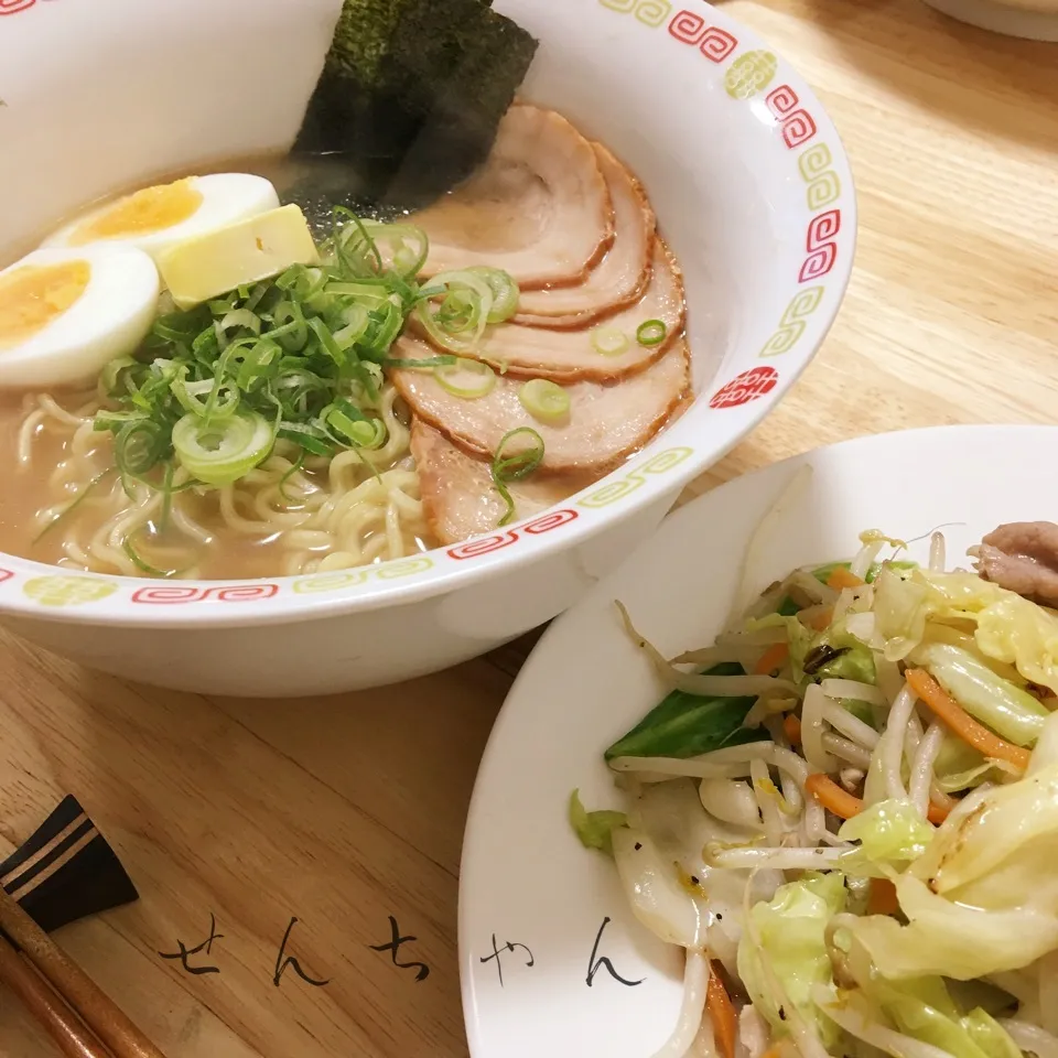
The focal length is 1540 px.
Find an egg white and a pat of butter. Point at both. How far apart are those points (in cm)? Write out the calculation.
Egg white: pixel (205, 219), depth ≈ 36.0 cm
Pat of butter: pixel (237, 256), depth ≈ 33.6 cm
Difference in the image plane ≈ 1.7 cm
Depth difference = 36.0 - 33.6 = 2.4 cm
Straight-line distance = √(difference in the image plane² + depth difference²) = √(1.7² + 2.4²) = 2.9 cm
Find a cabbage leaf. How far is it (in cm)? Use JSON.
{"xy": [794, 950], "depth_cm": 27.0}
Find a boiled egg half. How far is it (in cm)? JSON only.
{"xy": [171, 213], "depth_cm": 36.3}
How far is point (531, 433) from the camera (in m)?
0.32
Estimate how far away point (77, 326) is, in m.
0.34
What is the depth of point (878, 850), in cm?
26.7
